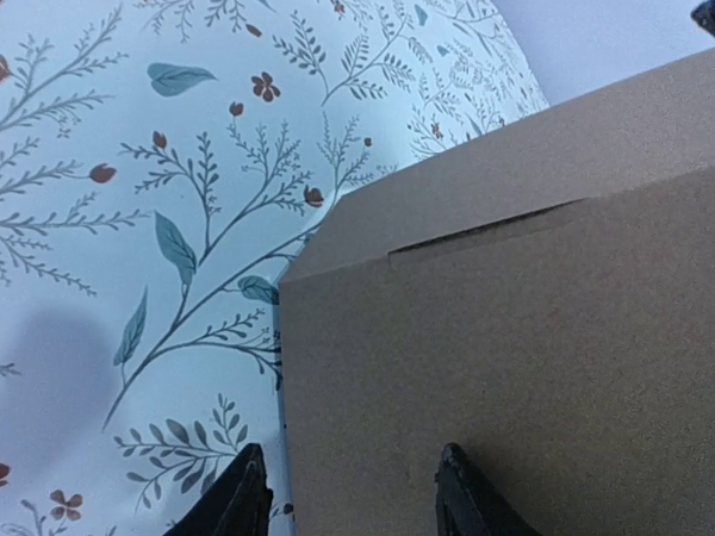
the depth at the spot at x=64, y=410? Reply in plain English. Somewhere near 10.2 centimetres.
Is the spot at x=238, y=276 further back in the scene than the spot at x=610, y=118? Yes.
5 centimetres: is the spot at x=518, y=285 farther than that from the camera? Yes.
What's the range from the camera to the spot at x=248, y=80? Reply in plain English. 17.6 centimetres, roughly.
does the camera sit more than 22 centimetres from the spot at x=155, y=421 No.
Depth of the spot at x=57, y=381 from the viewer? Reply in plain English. Approximately 10.3 centimetres.
